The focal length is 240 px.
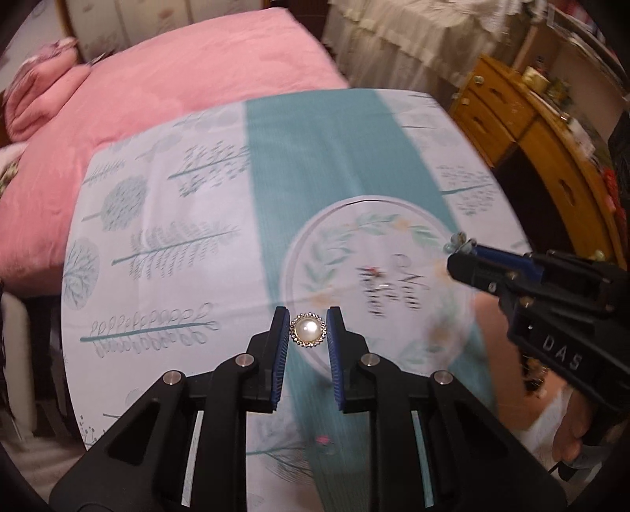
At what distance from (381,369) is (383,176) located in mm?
250

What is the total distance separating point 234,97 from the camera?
1.728 ft

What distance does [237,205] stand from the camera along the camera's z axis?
0.249 m

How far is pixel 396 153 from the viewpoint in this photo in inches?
11.61

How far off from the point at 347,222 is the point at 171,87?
2.552 feet

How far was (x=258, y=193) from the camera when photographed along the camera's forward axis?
25.6 centimetres

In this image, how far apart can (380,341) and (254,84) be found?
2.242 feet

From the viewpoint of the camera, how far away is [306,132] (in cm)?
30.1

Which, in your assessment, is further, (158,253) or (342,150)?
(342,150)

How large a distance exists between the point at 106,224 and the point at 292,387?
29.5cm

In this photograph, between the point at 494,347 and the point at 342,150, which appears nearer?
the point at 494,347

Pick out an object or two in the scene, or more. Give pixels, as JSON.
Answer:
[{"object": "round pearl brooch", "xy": [308, 330]}]

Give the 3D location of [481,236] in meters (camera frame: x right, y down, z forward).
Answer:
(0.221, -0.016, 0.253)

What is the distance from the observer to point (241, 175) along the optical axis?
266 millimetres

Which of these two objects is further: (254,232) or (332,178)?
(332,178)

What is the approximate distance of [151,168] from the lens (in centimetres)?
26.9

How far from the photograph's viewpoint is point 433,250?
241mm

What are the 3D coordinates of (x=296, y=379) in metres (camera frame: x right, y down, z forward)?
(-0.011, 0.112, 0.186)
